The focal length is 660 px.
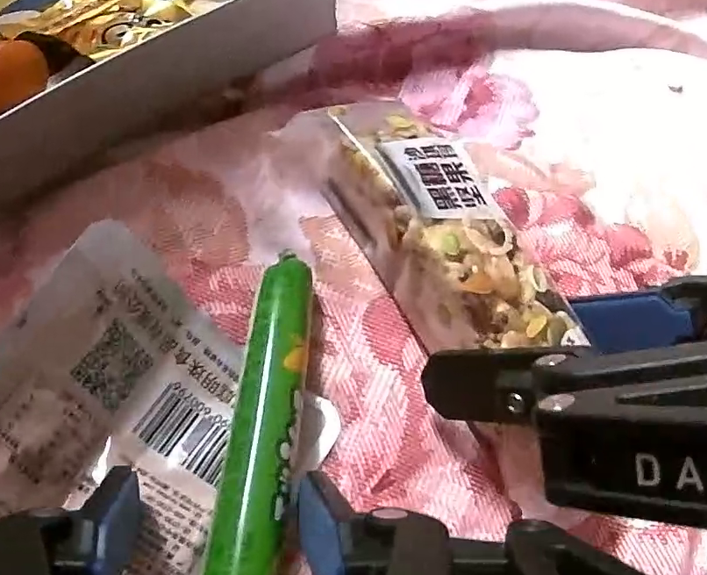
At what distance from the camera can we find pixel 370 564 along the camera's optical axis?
9.9 cm

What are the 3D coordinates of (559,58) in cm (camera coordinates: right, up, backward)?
(10.3, 10.9, -29.1)

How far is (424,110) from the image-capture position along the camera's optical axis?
264 millimetres

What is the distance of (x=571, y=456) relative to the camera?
10.5cm

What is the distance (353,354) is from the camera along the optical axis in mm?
196

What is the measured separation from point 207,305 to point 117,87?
0.249ft

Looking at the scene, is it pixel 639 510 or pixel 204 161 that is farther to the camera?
pixel 204 161

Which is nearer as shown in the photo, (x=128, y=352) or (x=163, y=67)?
(x=128, y=352)

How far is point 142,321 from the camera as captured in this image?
0.575ft

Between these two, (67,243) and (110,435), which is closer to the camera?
(110,435)

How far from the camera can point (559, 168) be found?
0.253 meters

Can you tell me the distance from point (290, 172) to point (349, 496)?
10.8cm

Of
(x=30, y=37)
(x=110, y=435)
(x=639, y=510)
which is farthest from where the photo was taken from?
(x=30, y=37)

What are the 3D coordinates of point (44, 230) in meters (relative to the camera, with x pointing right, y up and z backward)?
(-0.101, 0.020, -0.197)

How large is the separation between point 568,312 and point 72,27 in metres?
0.228

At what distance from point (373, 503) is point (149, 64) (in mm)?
150

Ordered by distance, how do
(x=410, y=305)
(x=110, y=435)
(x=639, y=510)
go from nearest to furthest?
(x=639, y=510) < (x=110, y=435) < (x=410, y=305)

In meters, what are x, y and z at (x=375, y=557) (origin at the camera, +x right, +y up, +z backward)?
(0.005, -0.043, -0.100)

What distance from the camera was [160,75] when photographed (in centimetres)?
19.9

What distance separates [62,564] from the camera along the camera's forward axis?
3.61 inches

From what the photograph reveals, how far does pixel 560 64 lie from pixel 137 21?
0.191 metres

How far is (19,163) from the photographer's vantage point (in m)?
0.182

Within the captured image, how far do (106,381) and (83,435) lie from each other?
0.64 inches
